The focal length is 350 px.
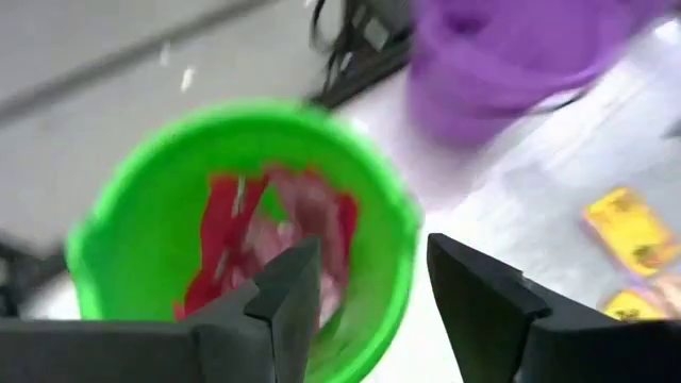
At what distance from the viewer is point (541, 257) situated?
32.7 centimetres

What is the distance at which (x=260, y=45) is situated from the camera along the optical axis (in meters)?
1.412

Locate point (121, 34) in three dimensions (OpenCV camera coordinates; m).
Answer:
(-0.893, -0.648, 1.374)

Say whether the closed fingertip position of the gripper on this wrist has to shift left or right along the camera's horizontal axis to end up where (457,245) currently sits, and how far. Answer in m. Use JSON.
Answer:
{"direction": "right", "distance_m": 0.021}

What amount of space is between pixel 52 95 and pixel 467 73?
1.552 meters

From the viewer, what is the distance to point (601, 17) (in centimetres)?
27.2

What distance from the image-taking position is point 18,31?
4.404 ft

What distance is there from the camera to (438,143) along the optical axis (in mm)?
368

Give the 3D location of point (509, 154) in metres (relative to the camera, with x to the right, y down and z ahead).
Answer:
(0.180, -0.044, 0.372)

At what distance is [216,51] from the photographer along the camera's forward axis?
1.379 m

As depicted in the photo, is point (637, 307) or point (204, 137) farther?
point (637, 307)

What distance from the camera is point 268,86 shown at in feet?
4.382

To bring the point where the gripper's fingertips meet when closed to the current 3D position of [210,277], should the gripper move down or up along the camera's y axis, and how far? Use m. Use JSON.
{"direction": "down", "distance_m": 0.039}

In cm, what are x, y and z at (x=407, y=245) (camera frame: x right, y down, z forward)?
(3.3, 2.6, 17.8)

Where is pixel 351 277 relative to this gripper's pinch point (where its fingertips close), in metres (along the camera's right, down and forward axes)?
(-0.004, 0.044, 0.156)

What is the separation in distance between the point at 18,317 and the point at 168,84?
1.225 meters

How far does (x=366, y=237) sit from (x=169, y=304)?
12.5 centimetres

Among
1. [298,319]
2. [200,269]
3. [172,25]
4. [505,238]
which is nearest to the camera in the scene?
[298,319]

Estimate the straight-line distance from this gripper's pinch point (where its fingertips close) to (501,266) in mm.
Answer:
40

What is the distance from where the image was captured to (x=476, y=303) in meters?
0.076

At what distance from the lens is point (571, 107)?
40.8 centimetres

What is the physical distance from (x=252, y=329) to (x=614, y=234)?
0.402 meters

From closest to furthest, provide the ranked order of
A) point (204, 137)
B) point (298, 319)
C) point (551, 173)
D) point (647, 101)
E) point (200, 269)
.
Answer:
1. point (298, 319)
2. point (204, 137)
3. point (200, 269)
4. point (551, 173)
5. point (647, 101)

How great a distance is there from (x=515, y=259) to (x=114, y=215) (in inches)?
12.67

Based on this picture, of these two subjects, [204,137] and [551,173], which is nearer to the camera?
[204,137]

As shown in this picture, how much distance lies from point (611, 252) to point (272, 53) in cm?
135.6
